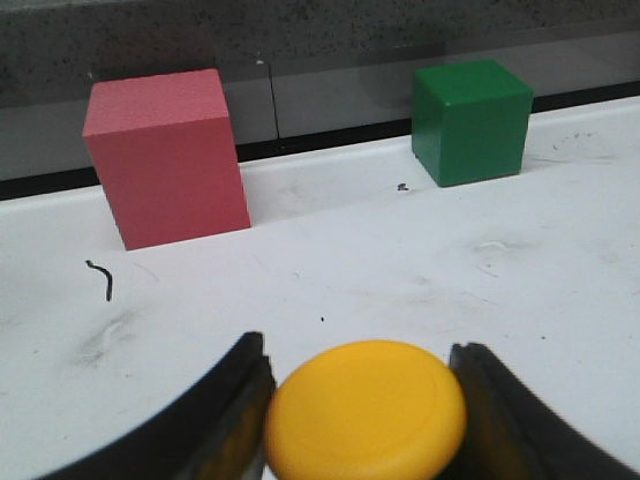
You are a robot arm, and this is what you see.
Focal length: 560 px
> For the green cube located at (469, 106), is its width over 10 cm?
Nope
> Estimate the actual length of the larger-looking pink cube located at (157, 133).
Roughly 8.1 cm at its longest.
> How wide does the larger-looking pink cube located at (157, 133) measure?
5.7 cm or so.
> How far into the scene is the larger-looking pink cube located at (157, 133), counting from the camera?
It's roughly 23.9 cm from the lens.
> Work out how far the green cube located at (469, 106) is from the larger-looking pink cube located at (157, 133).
I'd say 14.6 cm.
